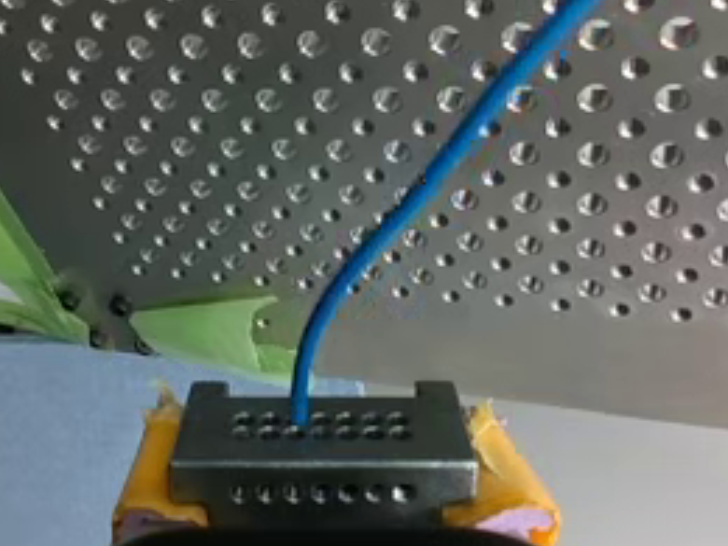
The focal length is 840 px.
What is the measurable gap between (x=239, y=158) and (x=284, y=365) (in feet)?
0.40

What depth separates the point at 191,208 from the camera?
33.3cm

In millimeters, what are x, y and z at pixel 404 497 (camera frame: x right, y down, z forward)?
(5, 29, 110)

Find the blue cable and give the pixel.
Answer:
(438,172)

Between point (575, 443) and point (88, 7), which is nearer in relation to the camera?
point (88, 7)

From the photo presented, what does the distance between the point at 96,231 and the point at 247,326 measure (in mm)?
77

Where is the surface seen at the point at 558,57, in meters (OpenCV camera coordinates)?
(0.053, -0.059, 0.241)

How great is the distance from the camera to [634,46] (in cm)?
23.3

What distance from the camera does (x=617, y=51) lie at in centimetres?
23.6

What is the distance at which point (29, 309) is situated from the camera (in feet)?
1.42

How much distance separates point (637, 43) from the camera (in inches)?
9.14

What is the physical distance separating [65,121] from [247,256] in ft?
0.28

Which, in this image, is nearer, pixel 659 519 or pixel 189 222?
pixel 189 222

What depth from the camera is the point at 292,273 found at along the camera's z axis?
34.4 centimetres

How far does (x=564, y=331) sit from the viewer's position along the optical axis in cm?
32.7

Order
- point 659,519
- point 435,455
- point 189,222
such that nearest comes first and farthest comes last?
point 435,455
point 189,222
point 659,519

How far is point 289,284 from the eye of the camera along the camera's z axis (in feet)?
1.15

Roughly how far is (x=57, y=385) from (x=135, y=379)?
0.05 meters
